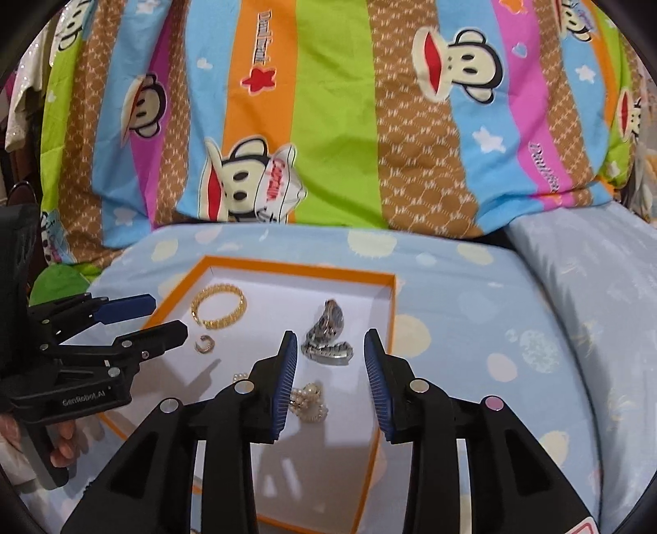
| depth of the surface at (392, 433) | 6.3 centimetres |
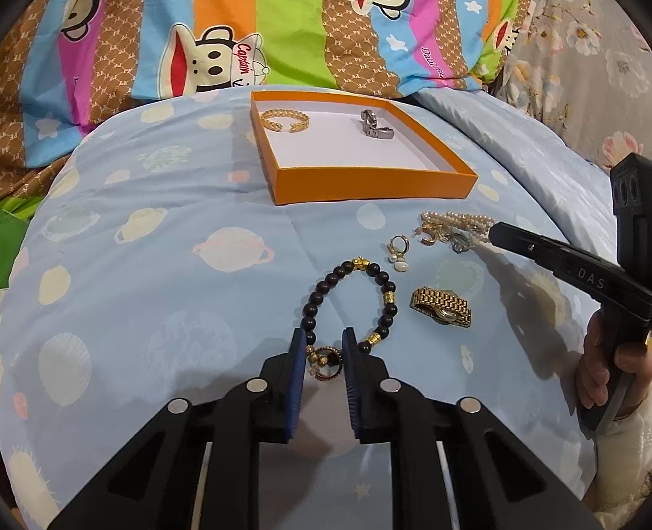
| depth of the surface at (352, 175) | 18.7 centimetres |
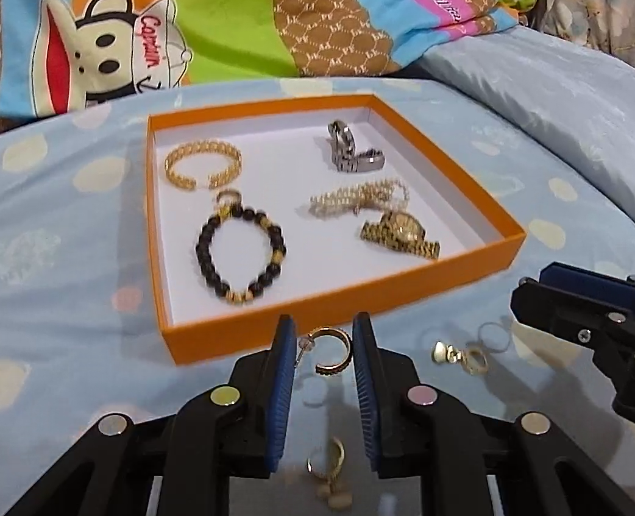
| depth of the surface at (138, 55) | 36.9 centimetres |
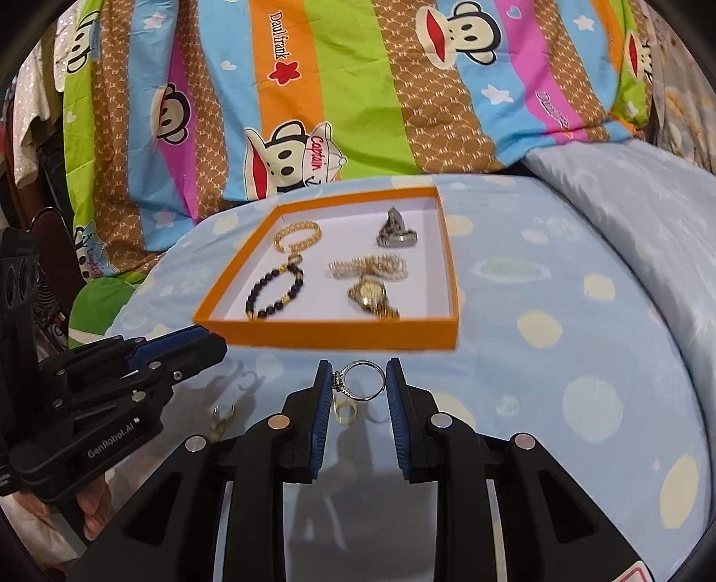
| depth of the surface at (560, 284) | 19.0 centimetres |
